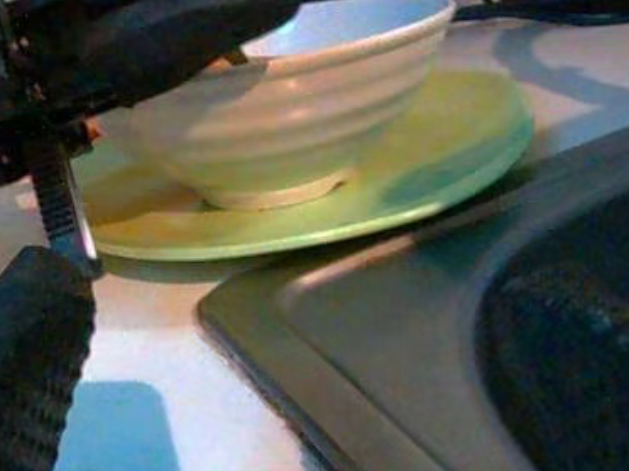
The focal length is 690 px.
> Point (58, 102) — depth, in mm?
173mm
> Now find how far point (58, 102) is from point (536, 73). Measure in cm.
32.9cm
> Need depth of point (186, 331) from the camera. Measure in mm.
219mm
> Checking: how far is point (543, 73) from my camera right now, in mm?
424mm
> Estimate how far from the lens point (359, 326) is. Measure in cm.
20.8cm
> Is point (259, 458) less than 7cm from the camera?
nope
